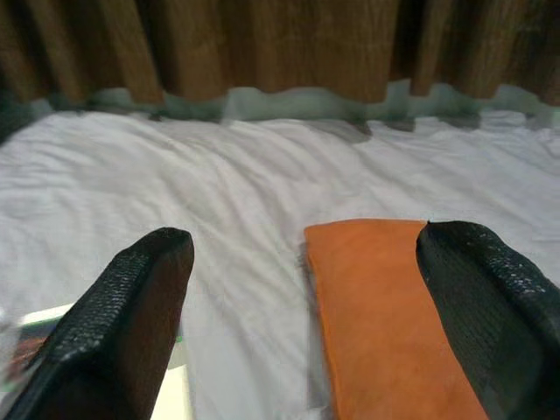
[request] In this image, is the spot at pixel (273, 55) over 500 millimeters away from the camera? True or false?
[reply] True.
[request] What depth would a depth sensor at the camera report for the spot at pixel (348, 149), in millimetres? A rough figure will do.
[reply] The depth is 798 millimeters.
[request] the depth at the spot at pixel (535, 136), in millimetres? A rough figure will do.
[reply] The spot at pixel (535, 136) sits about 804 millimeters away.
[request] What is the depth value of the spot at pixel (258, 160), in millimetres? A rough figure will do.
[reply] The camera is 758 millimeters from the spot at pixel (258, 160).
